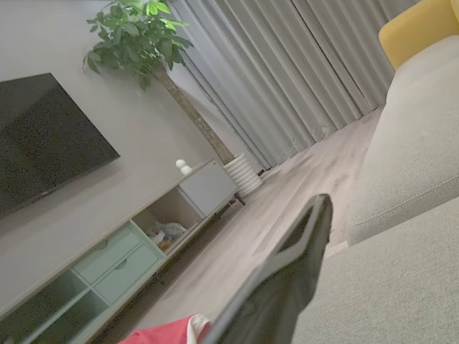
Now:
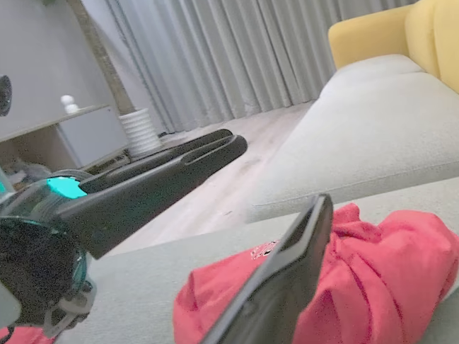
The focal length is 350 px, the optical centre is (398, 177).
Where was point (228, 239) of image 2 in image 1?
[339, 266]
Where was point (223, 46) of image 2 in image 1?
[290, 79]
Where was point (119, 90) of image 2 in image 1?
[218, 144]
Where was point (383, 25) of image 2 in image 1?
[430, 11]
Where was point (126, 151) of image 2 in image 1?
[236, 194]
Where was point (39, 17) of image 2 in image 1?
[141, 100]
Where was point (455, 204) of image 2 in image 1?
out of view
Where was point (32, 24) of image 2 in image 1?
[138, 107]
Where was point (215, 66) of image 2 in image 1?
[288, 99]
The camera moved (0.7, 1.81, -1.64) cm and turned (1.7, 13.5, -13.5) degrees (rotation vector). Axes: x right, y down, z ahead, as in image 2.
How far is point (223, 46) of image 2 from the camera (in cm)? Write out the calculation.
Match in image 1: (290, 79)
Lens distortion: small
With the camera's turn undone = (290, 79) rotated by (-1.7, -13.5, 13.5) degrees = (222, 46)
Parallax in x = 222 - 223 = -1 px, too small to triangulate
Estimated depth ≈ 342.2 cm
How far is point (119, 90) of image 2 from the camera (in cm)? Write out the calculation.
Match in image 1: (218, 144)
Lens distortion: too large to triangulate
Estimated depth ≈ 286.6 cm
